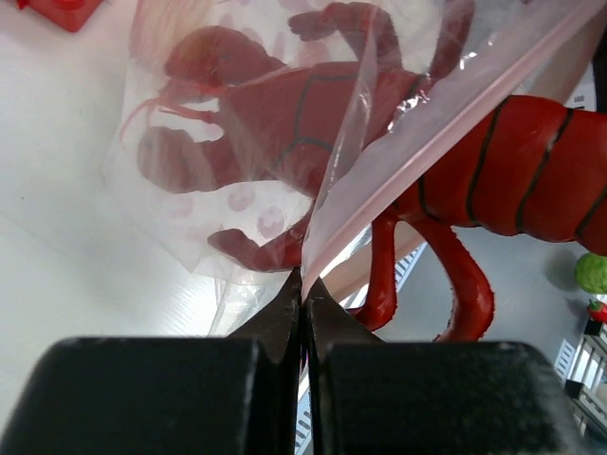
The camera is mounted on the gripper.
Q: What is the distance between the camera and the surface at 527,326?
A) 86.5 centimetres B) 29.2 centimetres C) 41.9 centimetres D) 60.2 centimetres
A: D) 60.2 centimetres
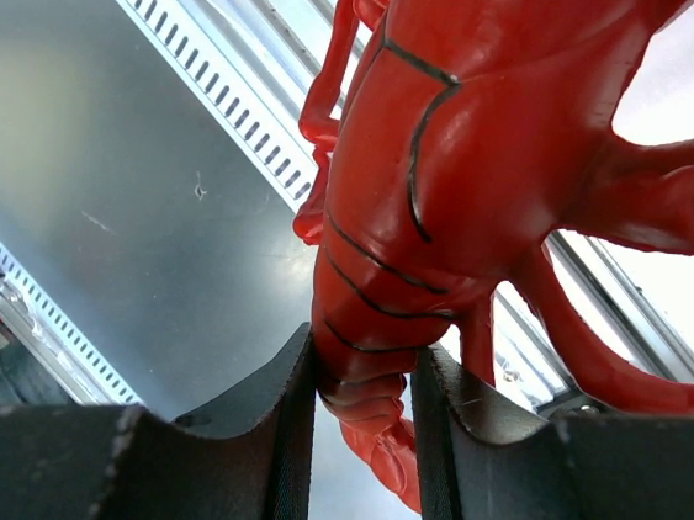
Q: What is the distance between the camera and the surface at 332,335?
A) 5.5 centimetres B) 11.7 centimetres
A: B) 11.7 centimetres
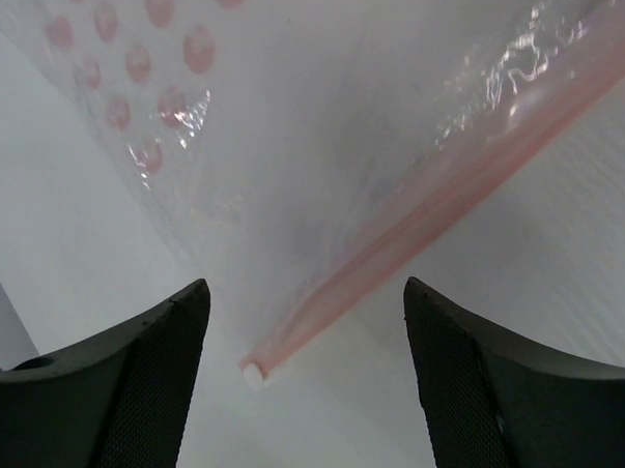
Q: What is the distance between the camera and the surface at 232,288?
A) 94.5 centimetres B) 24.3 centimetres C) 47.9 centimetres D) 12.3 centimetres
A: B) 24.3 centimetres
